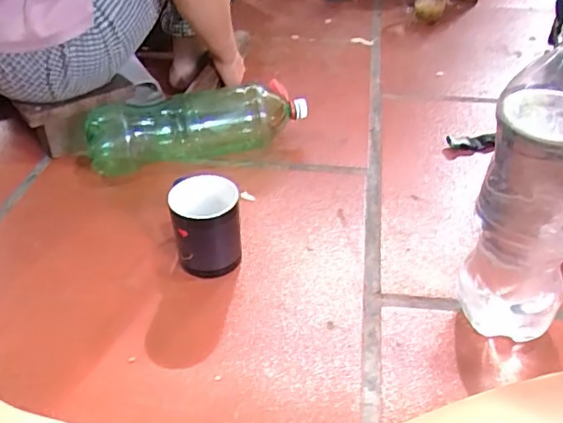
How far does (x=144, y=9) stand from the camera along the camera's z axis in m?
0.843

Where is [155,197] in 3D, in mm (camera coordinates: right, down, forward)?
(-184, -21, 805)

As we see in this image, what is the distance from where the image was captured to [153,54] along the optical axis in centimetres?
126.5

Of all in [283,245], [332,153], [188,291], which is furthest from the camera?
[332,153]

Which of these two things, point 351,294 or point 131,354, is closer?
point 131,354

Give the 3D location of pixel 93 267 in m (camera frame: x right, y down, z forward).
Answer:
(-0.235, 0.070, 0.693)

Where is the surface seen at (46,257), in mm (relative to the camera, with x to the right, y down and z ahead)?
(-313, 61, 737)

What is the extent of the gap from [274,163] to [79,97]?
13.06 inches

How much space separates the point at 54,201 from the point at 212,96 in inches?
11.40

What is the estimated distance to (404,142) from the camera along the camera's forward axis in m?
0.976

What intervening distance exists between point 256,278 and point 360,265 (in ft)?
0.436

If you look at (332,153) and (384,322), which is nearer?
(384,322)

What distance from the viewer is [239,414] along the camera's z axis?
1.741 feet

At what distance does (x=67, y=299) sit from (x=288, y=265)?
267mm

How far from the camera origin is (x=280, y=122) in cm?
93.7

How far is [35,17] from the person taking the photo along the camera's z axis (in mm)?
736

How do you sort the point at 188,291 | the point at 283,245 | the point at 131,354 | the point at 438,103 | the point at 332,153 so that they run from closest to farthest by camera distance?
the point at 131,354 → the point at 188,291 → the point at 283,245 → the point at 332,153 → the point at 438,103

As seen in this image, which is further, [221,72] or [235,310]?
[221,72]

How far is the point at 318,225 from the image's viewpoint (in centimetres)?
76.3

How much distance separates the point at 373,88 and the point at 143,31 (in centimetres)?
48.0

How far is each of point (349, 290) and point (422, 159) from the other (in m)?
0.335

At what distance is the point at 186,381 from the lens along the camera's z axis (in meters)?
0.559

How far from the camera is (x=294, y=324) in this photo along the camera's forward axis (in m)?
0.620
